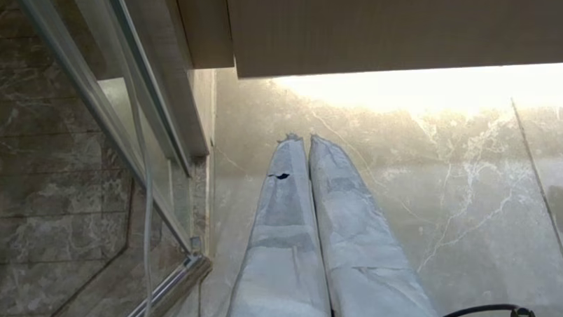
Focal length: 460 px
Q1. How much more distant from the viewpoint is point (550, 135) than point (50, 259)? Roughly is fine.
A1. Just about 0.18 meters.

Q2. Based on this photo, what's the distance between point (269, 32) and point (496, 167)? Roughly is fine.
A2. About 0.47 meters apart.

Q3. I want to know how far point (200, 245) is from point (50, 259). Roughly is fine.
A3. Best guess: 0.21 meters.

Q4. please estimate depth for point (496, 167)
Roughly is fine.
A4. About 0.78 meters from the camera.

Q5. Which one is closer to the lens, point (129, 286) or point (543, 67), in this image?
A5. Point (129, 286) is closest.

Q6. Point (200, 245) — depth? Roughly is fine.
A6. The camera is 0.65 meters from point (200, 245).

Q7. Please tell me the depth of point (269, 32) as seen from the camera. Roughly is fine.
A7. Approximately 0.57 meters.

